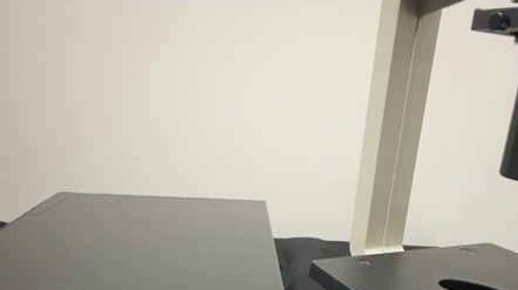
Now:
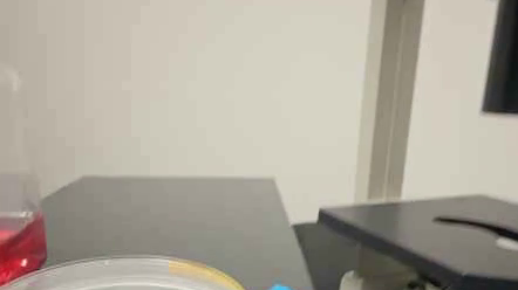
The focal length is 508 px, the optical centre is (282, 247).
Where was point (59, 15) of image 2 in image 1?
[43, 10]
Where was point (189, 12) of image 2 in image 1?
[182, 12]
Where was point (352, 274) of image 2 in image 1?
out of view
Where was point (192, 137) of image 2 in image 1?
[182, 144]
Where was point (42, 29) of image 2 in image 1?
[26, 24]
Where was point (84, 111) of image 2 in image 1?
[68, 112]
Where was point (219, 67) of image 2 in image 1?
[213, 71]
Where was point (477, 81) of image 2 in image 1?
[482, 98]
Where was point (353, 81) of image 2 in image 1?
[352, 92]
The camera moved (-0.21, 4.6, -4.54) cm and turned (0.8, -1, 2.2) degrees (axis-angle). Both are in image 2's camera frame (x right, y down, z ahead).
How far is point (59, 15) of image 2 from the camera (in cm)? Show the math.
Same point in image 1: (43, 10)
Lens distortion: small
Without the rotation = (43, 10) rotated by (-0.8, 1, -2.2) degrees = (47, 29)
Shift in y = 29 − 15 = 14 px
Pixels from centre = 29 − 247 = -218 px
Depth = (focal length × move down − pixels from centre × move ahead) ÷ shift = (508 × 4.6 − (-218) × (-4.54)) ÷ 14 = (2336.8 − 989.72) ÷ 14 = 1347.08 ÷ 14 = 96.2 cm
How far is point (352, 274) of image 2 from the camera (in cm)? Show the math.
Same point in image 1: out of view, so can't triangulate
Depth by eye ≈ 43.8 cm
